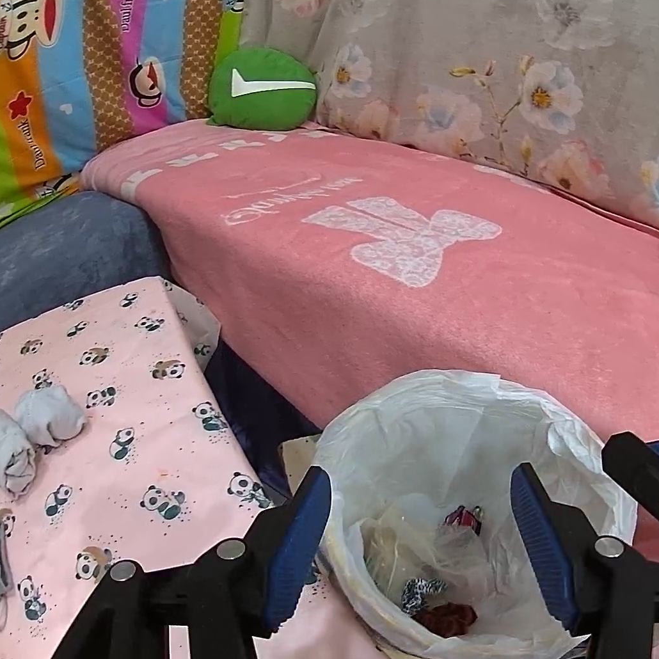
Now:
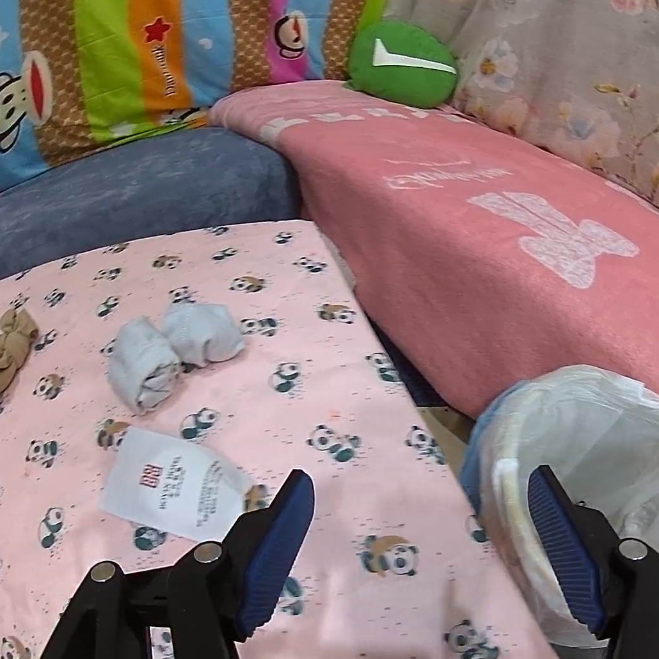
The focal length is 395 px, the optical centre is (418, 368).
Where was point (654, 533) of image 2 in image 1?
hidden
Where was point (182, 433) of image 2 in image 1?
[47, 511]
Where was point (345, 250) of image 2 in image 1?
[204, 295]
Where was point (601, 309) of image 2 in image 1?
[444, 304]
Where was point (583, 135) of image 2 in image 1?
[445, 124]
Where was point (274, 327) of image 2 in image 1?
[113, 396]
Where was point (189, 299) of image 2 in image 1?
[47, 381]
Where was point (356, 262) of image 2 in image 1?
[216, 305]
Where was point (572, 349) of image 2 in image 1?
[418, 354]
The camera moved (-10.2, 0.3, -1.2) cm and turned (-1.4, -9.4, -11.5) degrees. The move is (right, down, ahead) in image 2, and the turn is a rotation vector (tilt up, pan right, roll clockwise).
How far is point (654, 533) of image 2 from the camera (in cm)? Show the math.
In image 1: hidden, so can't triangulate
Depth by eye ≈ 34.8 cm
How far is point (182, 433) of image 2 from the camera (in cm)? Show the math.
In image 1: (47, 511)
Lens distortion: too large to triangulate
Depth by eye ≈ 24.9 cm
